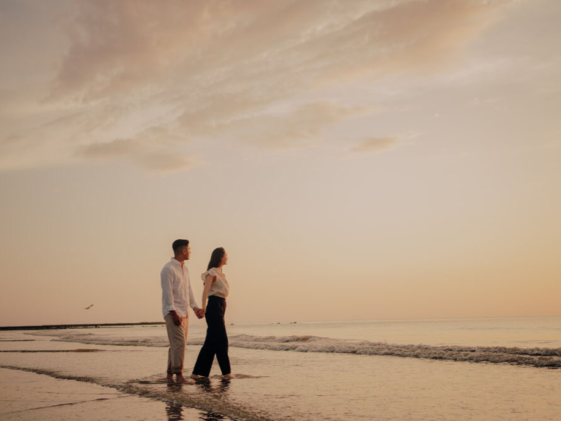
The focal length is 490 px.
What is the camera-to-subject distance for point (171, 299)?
8.07m

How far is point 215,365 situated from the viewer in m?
11.7

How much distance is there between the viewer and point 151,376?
30.9ft

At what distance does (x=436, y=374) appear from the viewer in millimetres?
9252

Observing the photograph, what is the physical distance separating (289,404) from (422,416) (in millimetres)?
1634

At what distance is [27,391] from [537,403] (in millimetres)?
7246

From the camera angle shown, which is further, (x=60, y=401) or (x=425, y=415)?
(x=60, y=401)

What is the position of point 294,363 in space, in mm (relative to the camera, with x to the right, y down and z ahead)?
(349, 3848, 12244)

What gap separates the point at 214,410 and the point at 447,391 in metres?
3.49

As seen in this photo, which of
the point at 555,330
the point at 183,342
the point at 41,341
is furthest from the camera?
the point at 555,330

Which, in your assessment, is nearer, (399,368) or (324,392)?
(324,392)

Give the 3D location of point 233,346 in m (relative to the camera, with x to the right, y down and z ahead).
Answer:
(-1.97, 5.75, 20.53)

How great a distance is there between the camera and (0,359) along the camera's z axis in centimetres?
1486

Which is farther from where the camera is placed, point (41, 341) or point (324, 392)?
point (41, 341)

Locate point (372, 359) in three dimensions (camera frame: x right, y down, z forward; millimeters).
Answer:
(2450, 3971, 12936)

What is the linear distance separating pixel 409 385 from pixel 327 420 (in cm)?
322

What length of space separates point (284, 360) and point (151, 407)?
757 centimetres

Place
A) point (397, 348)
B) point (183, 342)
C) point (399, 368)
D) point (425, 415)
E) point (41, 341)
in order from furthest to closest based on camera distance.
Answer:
1. point (41, 341)
2. point (397, 348)
3. point (399, 368)
4. point (183, 342)
5. point (425, 415)

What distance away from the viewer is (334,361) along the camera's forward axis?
12524 mm

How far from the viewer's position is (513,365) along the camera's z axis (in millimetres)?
10725

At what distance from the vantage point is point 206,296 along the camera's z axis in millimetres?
8683

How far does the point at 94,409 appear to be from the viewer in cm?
578

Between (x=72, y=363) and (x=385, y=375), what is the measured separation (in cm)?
844
